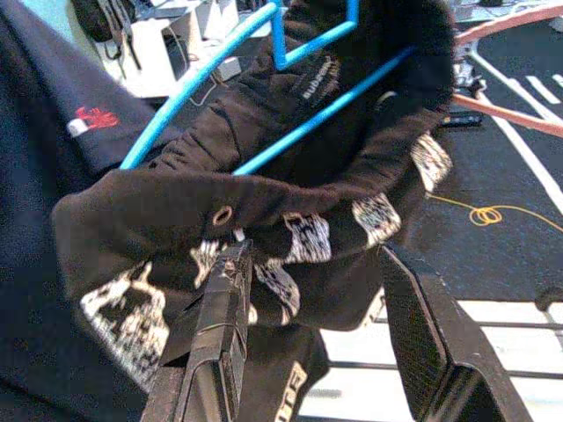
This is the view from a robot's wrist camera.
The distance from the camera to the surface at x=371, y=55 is 0.24 metres.
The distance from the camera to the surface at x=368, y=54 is 0.24 metres.
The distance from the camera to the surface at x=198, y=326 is 0.07 metres.
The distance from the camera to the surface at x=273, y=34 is 0.18 metres.
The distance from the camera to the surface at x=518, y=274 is 0.92 metres.
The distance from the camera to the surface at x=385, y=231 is 0.23 metres.
